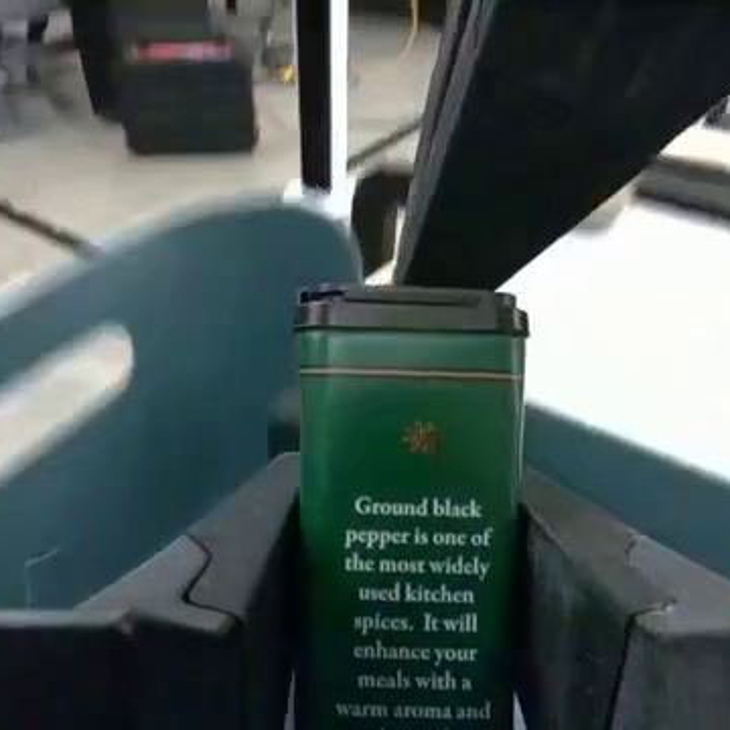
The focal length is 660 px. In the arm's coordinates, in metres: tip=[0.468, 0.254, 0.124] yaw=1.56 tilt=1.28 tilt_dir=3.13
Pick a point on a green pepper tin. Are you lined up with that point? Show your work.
Green pepper tin: pixel (410, 507)
Going straight down, the gripper lands at: (397, 485)
Offset right in the image ≈ -0.001 m
Offset up in the image ≈ -0.022 m
Image right, in the arm's axes = (cos(yaw), sin(yaw)) = (cos(1.56), sin(1.56)) = (0.011, 1.000)
Image up, in the arm's axes = (-sin(yaw), cos(yaw)) = (-1.000, 0.011)
Move = offset right * image right + offset up * image up = -0.001 * (0.011, 1.000) + (-0.022) * (-1.000, 0.011) = (0.022, -0.001) m
Goal = tip + move = (0.468, 0.254) + (0.022, -0.001) = (0.490, 0.253) m
Distance to move = sqrt(0.022^2 + (-0.001)^2) = 0.022 m
Lined up (within 0.02 m)? 0.022 >= 0.02, so no
